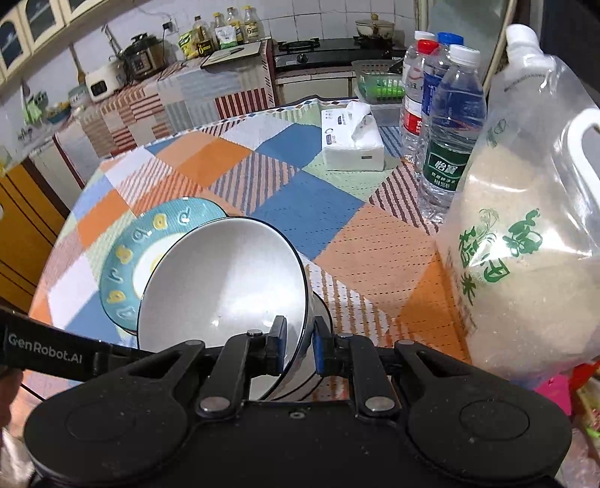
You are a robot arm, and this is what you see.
### The spot at pixel <278, 79> — depth? Measure in inches.
44.7 in from the camera.

### Range to the spot at pixel <99, 67>? Measure in inches.
Roughly 44.8 in.

### Which is farther out, the spot at pixel <171, 124> or the spot at pixel <444, 104>?
I'd go with the spot at pixel <171, 124>.

### Quick one: depth of the spot at pixel <312, 75>? Measure in inches.
Somewhere near 44.5 in.

### dist the spot at pixel <444, 104> to the spot at pixel <312, 75>? Measure in inches.
roughly 45.8 in

### Less than 20 in from the camera: is that where the spot at pixel <329, 193> is?
yes

### How far apart, point to point, are the spot at pixel <99, 67> and the spot at pixel <171, 124>? Measure in inches.
33.2 in

### distance from camera to the spot at pixel <455, 107>? Measure in inches.
8.5 in or so.

